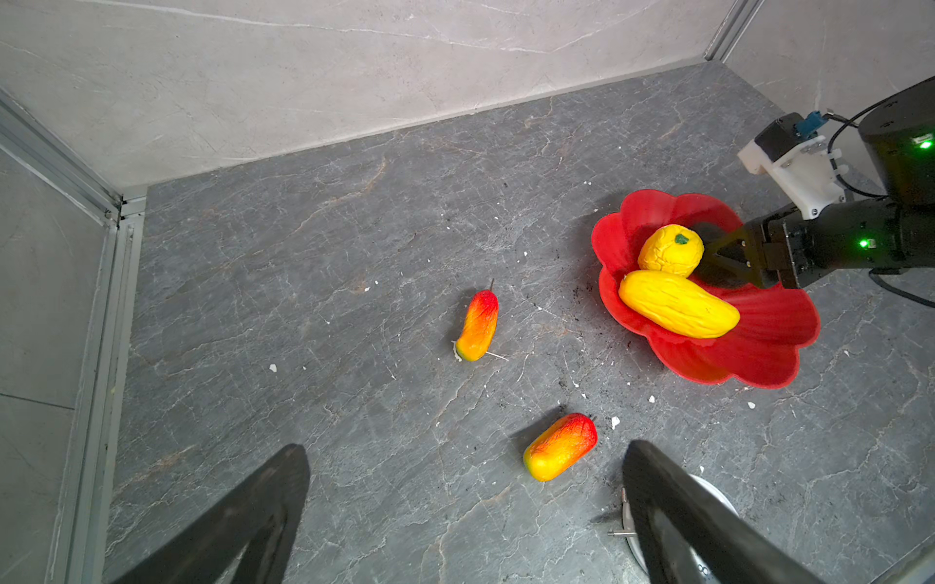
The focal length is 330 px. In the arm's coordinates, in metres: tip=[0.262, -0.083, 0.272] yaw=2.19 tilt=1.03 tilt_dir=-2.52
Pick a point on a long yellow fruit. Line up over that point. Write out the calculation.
Long yellow fruit: pixel (660, 295)
Spot straight below the gripper: (461, 491)
Gap right in the image ≈ 0.229 m
Gap up in the image ≈ 0.180 m
Image right, in the arm's axes = (cos(yaw), sin(yaw)) = (cos(2.19), sin(2.19)) = (-0.580, 0.814)
Image up, in the arm's axes = (-sin(yaw), cos(yaw)) = (-0.814, -0.580)
Move = gap right × image right + gap up × image up = 0.229 × (-0.580, 0.814) + 0.180 × (-0.814, -0.580) = (-0.279, 0.082) m
New position = tip + move = (0.262, -0.083) + (-0.279, 0.082) = (-0.017, -0.001) m
Distance to move = √((-0.279)² + 0.082²) = 0.291 m
Lined up before moving (within 0.02 m)? 0.291 ≥ 0.02, so no
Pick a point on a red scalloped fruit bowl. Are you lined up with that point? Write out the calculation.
Red scalloped fruit bowl: pixel (755, 354)
Spot straight below the gripper: (461, 491)
Gap right in the image ≈ 0.335 m
Gap up in the image ≈ 0.124 m
Image right, in the arm's axes = (cos(yaw), sin(yaw)) = (cos(2.19), sin(2.19)) = (-0.580, 0.814)
Image up, in the arm's axes = (-sin(yaw), cos(yaw)) = (-0.814, -0.580)
Move = gap right × image right + gap up × image up = 0.335 × (-0.580, 0.814) + 0.124 × (-0.814, -0.580) = (-0.295, 0.201) m
New position = tip + move = (0.262, -0.083) + (-0.295, 0.201) = (-0.033, 0.118) m
Distance to move = √((-0.295)² + 0.201²) = 0.357 m
Lined up (within 0.02 m)? 0.357 ≥ 0.02, so no
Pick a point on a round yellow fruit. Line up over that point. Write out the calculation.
Round yellow fruit: pixel (673, 250)
Spot straight below the gripper: (461, 491)
Gap right in the image ≈ 0.253 m
Gap up in the image ≈ 0.230 m
Image right, in the arm's axes = (cos(yaw), sin(yaw)) = (cos(2.19), sin(2.19)) = (-0.580, 0.814)
Image up, in the arm's axes = (-sin(yaw), cos(yaw)) = (-0.814, -0.580)
Move = gap right × image right + gap up × image up = 0.253 × (-0.580, 0.814) + 0.230 × (-0.814, -0.580) = (-0.334, 0.073) m
New position = tip + move = (0.262, -0.083) + (-0.334, 0.073) = (-0.072, -0.010) m
Distance to move = √((-0.334)² + 0.073²) = 0.342 m
Lined up before moving (within 0.02 m)? 0.342 ≥ 0.02, so no
